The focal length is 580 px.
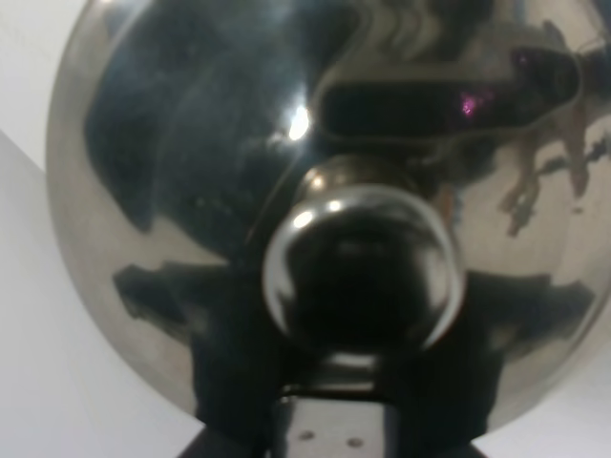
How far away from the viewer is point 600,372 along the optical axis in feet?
0.656

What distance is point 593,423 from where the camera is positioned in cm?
21.5

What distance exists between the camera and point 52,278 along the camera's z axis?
1.098 ft

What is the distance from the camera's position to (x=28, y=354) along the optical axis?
1.038 feet

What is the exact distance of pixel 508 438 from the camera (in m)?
0.242
